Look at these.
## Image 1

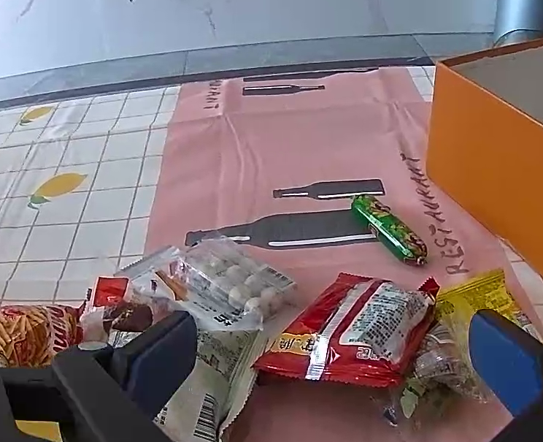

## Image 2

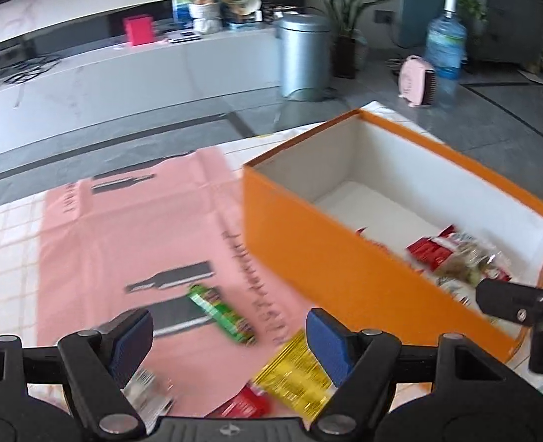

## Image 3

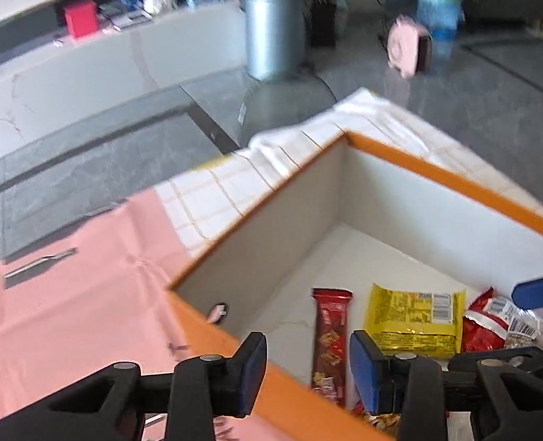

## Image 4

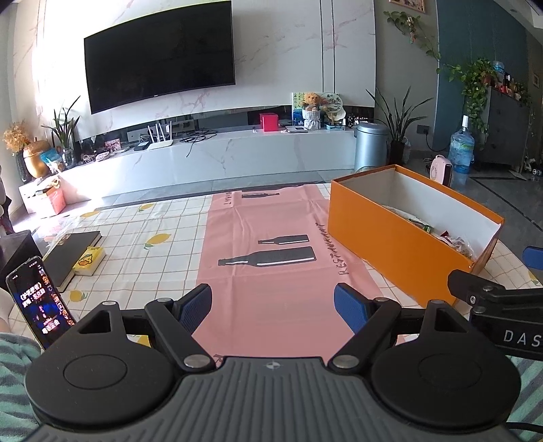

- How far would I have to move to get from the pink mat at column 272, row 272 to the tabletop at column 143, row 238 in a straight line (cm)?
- About 31 cm apart.
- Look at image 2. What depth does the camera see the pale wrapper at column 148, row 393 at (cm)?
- The pale wrapper at column 148, row 393 sits about 27 cm away.
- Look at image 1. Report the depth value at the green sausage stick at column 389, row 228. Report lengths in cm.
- Roughly 41 cm from the viewpoint.
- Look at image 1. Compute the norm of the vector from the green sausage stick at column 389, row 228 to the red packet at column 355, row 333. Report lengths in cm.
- It's about 13 cm.
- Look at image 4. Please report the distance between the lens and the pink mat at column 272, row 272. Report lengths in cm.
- Close to 42 cm.
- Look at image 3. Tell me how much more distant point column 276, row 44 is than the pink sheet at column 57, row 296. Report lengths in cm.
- Roughly 111 cm.
